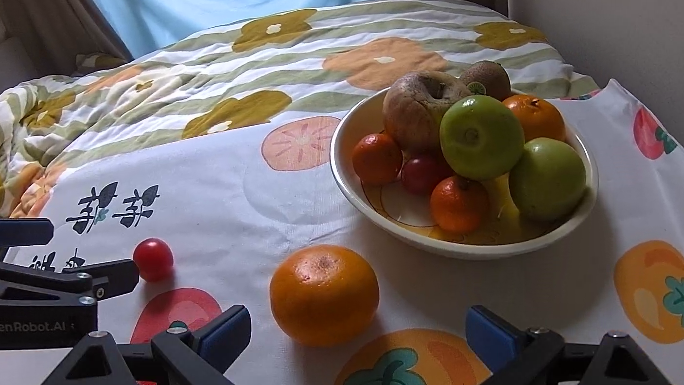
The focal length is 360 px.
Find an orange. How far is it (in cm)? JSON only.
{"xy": [324, 294], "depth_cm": 17.3}
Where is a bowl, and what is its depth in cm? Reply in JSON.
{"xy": [508, 229], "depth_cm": 22.5}
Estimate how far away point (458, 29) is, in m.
0.900
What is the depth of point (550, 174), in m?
0.196
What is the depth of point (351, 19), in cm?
97.6
